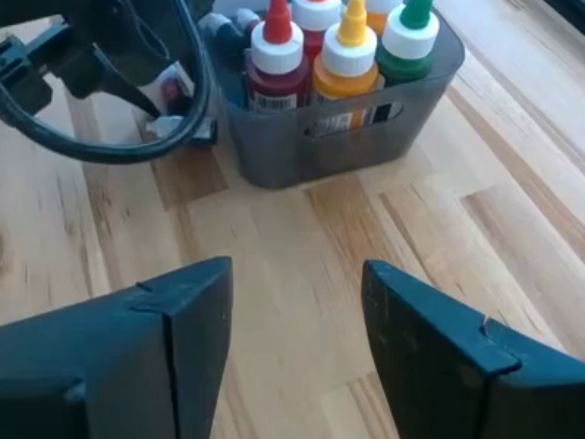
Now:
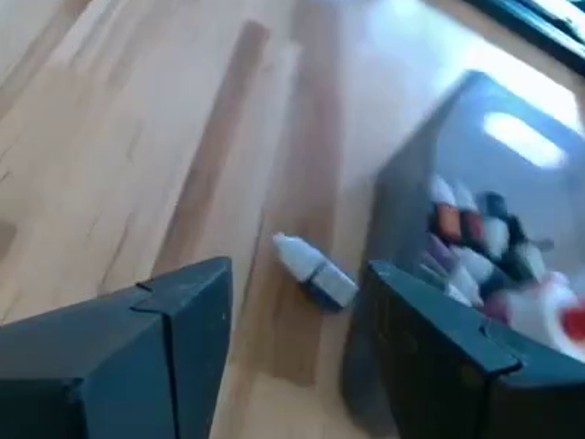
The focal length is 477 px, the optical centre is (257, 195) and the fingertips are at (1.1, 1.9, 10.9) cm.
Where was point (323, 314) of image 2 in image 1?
[211, 149]
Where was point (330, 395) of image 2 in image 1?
[242, 187]
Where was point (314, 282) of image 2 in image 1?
[195, 137]
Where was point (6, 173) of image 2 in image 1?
out of view
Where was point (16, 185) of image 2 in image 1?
out of view
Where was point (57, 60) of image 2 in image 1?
out of view
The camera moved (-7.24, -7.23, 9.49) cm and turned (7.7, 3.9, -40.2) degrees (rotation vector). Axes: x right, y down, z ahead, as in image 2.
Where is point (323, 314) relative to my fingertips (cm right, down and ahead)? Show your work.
In image 1: (211, 149)
Lens distortion: small
With the camera's turn undone = (211, 149) rotated by (-7.7, -3.9, 40.2) degrees = (200, 178)
Disparity in y = 178 − 314 = -136 px
Pixels from centre = 178 − 195 = -17 px
Depth = (focal length × move down − pixels from centre × move ahead) / disparity = (477 × (-7.23) − (-17) × 9.49) / (-136) = (-3448.71 − (-161.33)) / (-136) = -3287.38 / (-136) = 24.2 cm
Right of the camera = (x − centre x) × depth / focal length = (323 − 257) × 24.2 / 477 = 3.3 cm
Down from the camera = (y − centre y) × depth / focal length = (314 − 195) × 24.2 / 477 = 6.0 cm
Offset = (right, down, depth) − fingertips = (3.3, 6.0, 24.2) − (1.1, 1.9, 10.9) = (2.2, 4.1, 13.3) cm
If I closed now, would that point be between the fingertips? no
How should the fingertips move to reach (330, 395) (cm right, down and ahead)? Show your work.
In image 1: (242, 187)
Lens distortion: small
With the camera's turn undone = (242, 187) rotated by (-7.7, -3.9, 40.2) degrees = (199, 227)
Disparity in y = 227 − 395 = -168 px
Pixels from centre = 227 − 195 = 32 px
Depth = (focal length × move down − pixels from centre × move ahead) / disparity = (477 × (-7.23) − 32 × 9.49) / (-168) = (-3448.71 − 303.68) / (-168) = -3752.39 / (-168) = 22.3 cm
Right of the camera = (x − centre x) × depth / focal length = (330 − 257) × 22.3 / 477 = 3.4 cm
Down from the camera = (y − centre y) × depth / focal length = (395 − 195) × 22.3 / 477 = 9.4 cm
Offset = (right, down, depth) − fingertips = (3.4, 9.4, 22.3) − (1.1, 1.9, 10.9) = (2.3, 7.5, 11.4) cm
If I closed now, would that point be between the fingertips? no
